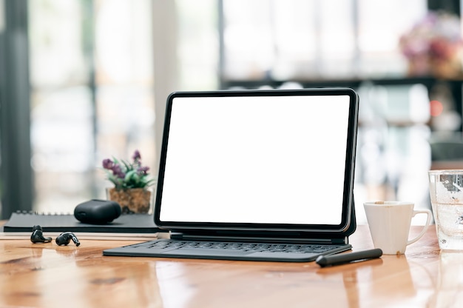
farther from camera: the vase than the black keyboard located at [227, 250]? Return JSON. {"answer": true}
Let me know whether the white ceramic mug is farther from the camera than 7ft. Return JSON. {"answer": false}
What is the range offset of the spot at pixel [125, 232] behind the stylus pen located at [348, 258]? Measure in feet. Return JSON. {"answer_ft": 1}
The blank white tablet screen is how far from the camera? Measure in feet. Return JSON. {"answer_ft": 5}
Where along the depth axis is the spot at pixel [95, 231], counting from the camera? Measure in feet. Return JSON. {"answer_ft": 5}
